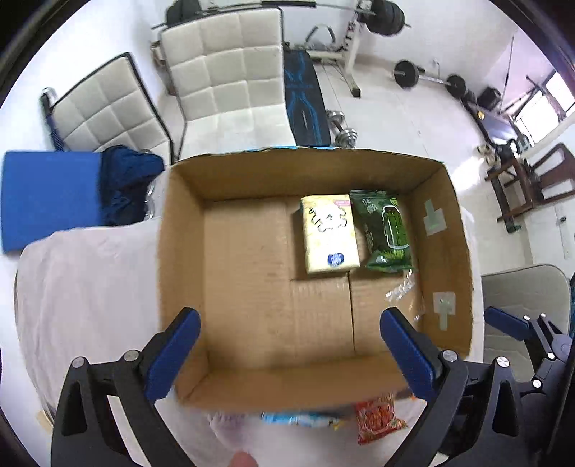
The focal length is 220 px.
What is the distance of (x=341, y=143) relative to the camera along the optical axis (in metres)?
1.118

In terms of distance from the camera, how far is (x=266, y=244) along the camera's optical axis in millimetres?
317

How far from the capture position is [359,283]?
0.309 metres

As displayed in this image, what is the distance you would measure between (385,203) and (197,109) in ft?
2.381

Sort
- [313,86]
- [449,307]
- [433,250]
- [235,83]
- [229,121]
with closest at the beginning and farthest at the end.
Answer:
[449,307], [433,250], [235,83], [229,121], [313,86]

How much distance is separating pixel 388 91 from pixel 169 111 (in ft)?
5.493

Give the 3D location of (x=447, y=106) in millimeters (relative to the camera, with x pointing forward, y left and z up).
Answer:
(1407, -1521, 1314)

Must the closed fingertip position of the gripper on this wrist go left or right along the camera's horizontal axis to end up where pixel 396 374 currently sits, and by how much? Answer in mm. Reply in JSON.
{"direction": "right", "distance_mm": 131}

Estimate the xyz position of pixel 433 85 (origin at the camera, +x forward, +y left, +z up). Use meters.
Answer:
(1.471, -1.484, 1.637)

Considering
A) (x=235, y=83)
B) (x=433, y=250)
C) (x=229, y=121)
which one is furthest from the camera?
(x=229, y=121)

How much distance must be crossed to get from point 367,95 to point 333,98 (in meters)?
0.304

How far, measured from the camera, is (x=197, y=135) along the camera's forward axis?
2.254 ft

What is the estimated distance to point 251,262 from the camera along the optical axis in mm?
310

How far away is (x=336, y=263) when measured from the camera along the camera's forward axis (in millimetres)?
281

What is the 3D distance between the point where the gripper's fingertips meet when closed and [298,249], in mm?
189

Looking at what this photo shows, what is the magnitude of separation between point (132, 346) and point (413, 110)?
2048 mm

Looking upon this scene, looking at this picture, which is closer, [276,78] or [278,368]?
[278,368]

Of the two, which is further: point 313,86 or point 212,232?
point 313,86

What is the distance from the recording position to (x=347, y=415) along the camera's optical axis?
10.53 inches

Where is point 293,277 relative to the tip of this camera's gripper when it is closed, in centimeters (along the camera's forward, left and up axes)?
(17.8, -0.4, -1.5)

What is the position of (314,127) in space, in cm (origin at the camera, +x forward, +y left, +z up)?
(102.1, -12.2, 59.5)

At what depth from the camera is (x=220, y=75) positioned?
54.5cm

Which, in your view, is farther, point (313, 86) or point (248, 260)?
point (313, 86)

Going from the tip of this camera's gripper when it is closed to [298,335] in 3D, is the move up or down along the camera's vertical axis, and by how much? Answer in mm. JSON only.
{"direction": "down", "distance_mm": 96}

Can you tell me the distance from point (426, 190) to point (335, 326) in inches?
9.65

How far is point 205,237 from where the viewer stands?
0.313 m

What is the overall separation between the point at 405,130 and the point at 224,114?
48.36 inches
